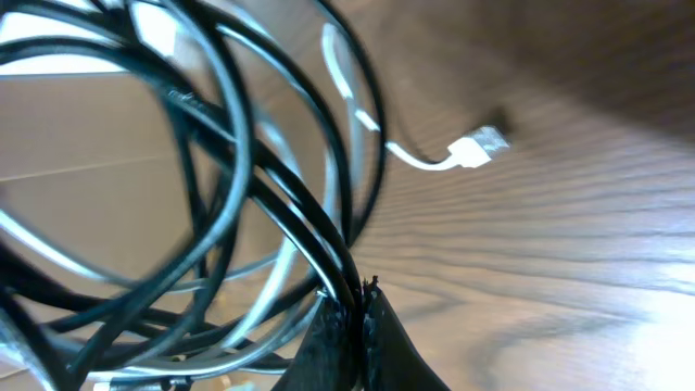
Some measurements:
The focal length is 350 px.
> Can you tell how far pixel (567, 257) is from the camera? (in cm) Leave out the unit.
14.0
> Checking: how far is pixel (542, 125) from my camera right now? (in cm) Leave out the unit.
13.7
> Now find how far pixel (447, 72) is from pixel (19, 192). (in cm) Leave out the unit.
88.9
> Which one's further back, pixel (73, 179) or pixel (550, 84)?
pixel (73, 179)
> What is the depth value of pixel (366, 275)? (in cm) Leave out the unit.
27.4
